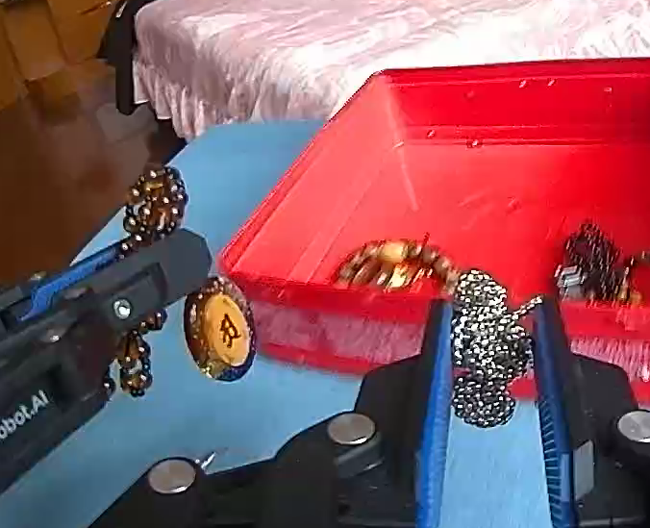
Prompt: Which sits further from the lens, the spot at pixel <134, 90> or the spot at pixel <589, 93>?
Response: The spot at pixel <134, 90>.

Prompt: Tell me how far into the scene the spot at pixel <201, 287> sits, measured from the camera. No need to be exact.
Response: Approximately 18 centimeters.

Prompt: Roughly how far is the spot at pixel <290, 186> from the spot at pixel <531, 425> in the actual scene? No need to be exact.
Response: Approximately 19 centimeters.

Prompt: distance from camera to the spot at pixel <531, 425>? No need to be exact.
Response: Approximately 25 centimeters.

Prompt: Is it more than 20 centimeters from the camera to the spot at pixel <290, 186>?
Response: Yes.

